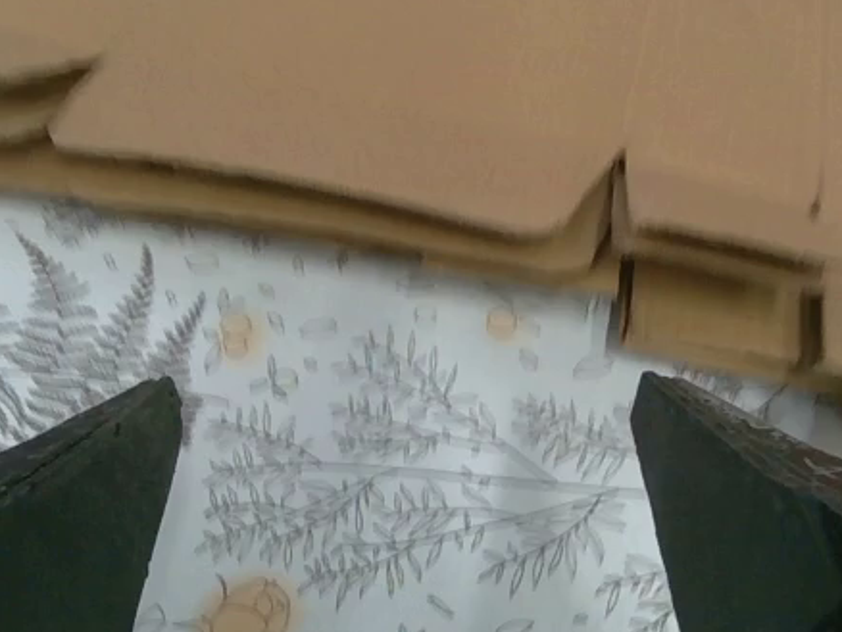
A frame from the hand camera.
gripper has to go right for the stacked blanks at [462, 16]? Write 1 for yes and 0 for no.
1

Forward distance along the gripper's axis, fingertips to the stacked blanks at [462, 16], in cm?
18.2 cm.

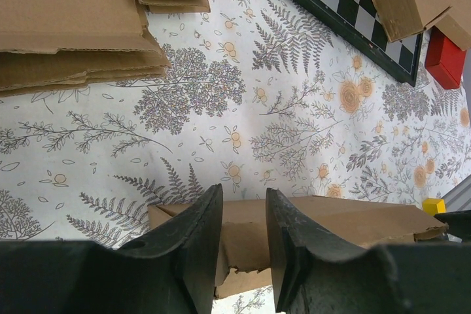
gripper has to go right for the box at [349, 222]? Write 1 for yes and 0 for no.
1

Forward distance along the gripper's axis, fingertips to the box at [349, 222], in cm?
1.7 cm.

